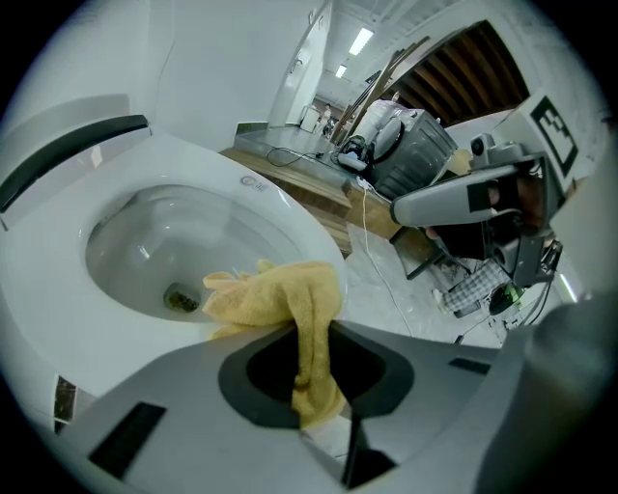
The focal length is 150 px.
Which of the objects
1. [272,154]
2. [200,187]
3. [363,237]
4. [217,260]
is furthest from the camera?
[363,237]

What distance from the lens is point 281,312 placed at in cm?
9.4

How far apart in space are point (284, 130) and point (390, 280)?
2.483 m

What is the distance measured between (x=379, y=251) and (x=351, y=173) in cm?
79.4

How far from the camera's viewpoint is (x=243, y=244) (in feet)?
0.934

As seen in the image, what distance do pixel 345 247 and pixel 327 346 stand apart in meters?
0.747

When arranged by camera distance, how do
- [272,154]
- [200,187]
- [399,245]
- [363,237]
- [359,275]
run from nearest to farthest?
1. [200,187]
2. [359,275]
3. [272,154]
4. [363,237]
5. [399,245]

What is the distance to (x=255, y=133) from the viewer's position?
3.741 feet

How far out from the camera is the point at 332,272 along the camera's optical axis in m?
0.110

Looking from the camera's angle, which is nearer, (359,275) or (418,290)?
(359,275)

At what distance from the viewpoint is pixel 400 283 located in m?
0.975

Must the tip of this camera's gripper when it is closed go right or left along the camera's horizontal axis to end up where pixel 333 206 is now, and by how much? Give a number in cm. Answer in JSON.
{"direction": "right", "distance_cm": 16.5}

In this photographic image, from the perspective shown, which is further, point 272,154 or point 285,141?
point 285,141

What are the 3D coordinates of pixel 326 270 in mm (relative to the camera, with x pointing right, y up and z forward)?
(14, -17, 108)

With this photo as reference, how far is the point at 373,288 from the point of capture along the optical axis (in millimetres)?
821

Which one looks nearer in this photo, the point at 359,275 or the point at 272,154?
the point at 359,275

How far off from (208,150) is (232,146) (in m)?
1.020

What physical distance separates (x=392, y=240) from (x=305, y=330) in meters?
1.516

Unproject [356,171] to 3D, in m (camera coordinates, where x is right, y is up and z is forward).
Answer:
(0.494, 0.790, 1.347)

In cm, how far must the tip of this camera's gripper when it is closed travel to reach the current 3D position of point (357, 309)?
67.2

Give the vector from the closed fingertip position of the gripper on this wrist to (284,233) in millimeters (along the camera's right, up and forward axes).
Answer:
(-44, 76, 105)

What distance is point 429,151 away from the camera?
905 millimetres

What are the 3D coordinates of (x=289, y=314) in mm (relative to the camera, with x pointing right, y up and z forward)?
(-13, -45, 94)

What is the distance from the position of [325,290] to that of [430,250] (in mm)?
1927

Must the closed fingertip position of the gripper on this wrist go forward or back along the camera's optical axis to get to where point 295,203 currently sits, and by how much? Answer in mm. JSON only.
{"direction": "forward", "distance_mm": 125}

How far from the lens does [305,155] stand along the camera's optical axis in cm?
107.5

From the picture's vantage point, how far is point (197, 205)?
0.744ft
